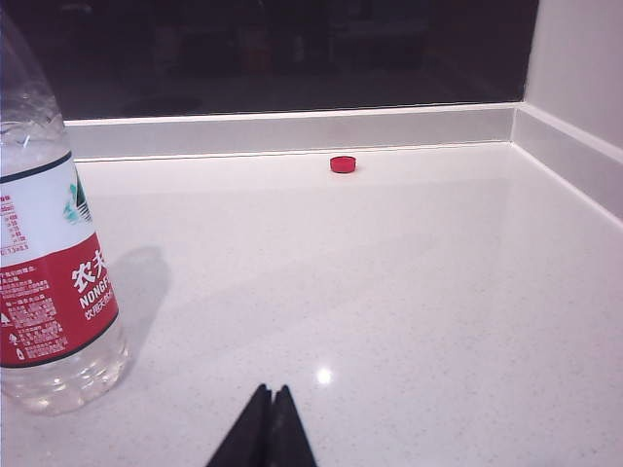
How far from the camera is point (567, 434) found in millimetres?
210

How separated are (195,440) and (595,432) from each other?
0.626 ft

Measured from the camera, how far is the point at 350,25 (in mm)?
575

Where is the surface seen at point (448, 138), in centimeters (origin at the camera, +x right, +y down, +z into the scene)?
(18.2, -13.0, 61.7)

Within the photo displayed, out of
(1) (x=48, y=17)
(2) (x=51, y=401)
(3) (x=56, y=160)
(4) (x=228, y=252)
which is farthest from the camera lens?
(1) (x=48, y=17)

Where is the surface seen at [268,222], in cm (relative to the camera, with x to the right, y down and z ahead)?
(-4.7, -1.0, 42.8)

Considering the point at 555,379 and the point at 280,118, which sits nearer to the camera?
the point at 555,379

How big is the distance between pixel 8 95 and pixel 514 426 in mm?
266

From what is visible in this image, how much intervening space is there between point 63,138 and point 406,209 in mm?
315

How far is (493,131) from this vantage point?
2.017ft

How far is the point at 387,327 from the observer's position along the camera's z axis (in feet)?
0.931

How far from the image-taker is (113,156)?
2.036ft

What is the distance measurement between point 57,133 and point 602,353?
1.011ft

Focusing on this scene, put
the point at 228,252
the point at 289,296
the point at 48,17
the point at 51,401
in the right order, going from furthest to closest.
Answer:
1. the point at 48,17
2. the point at 228,252
3. the point at 289,296
4. the point at 51,401

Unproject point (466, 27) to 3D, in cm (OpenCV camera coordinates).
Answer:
(19.4, -26.5, 57.7)

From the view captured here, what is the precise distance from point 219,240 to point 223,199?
0.316 feet

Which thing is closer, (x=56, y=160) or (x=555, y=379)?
(x=56, y=160)

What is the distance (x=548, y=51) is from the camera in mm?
552

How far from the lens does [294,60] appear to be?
594 mm

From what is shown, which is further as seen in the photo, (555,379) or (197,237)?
(197,237)

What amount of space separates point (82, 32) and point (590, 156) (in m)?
0.620

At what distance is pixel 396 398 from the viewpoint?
0.232 m

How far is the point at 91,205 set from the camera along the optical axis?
0.483 meters
